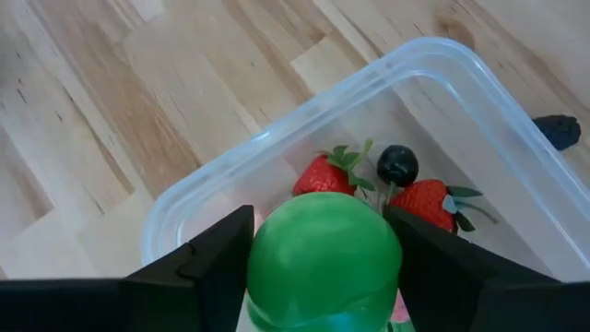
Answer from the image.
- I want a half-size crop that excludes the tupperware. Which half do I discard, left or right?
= right
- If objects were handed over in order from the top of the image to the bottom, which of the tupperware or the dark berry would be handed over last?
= the dark berry
